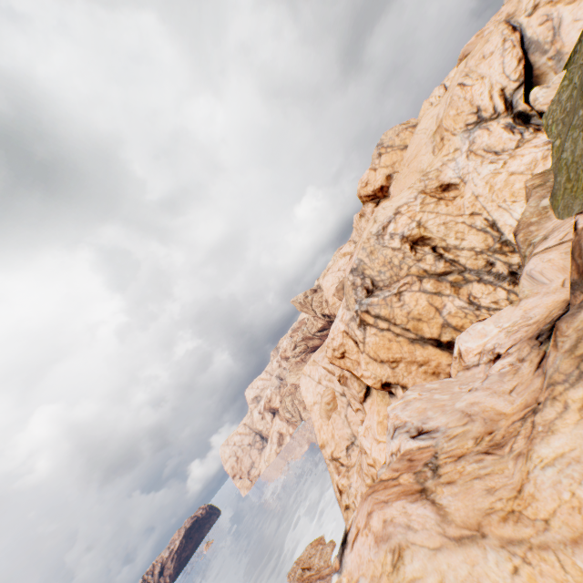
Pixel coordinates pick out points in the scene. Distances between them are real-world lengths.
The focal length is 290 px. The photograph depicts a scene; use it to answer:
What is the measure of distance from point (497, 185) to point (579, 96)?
7663 mm

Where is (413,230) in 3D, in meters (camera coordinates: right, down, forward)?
(11.08, -5.52, 26.55)

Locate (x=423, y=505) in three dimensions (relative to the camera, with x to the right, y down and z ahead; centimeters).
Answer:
(391, 634, 866)

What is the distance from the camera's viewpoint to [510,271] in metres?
23.2

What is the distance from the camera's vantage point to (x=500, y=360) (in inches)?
536

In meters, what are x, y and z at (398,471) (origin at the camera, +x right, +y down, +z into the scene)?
(3.95, 6.63, 10.75)

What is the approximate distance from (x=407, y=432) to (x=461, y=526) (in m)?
5.90

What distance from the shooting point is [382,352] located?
96.0 ft

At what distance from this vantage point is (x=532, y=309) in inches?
577

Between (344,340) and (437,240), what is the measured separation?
14317mm

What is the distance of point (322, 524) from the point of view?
169 feet

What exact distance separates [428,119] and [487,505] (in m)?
39.4

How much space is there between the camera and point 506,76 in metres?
24.9

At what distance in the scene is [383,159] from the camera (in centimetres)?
4781

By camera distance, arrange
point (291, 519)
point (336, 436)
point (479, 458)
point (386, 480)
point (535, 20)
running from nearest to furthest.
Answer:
1. point (479, 458)
2. point (386, 480)
3. point (535, 20)
4. point (336, 436)
5. point (291, 519)

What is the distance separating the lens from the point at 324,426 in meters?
54.1

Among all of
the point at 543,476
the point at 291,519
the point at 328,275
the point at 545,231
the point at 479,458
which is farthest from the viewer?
the point at 291,519

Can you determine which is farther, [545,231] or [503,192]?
[503,192]

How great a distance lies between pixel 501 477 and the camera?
8.27 m

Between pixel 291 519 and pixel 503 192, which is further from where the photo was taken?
pixel 291 519

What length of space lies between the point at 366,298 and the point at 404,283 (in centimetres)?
413

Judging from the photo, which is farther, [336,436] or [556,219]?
[336,436]

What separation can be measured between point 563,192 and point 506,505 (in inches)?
701
